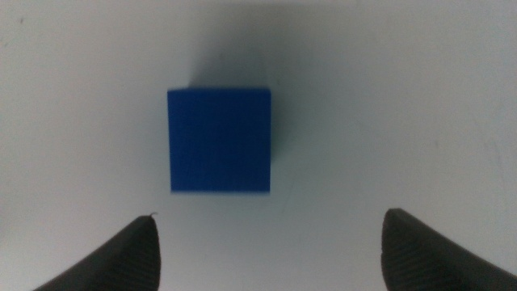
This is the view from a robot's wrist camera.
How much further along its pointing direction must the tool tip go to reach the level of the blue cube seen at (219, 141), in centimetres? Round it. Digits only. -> 6
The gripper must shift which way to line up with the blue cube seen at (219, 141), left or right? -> left
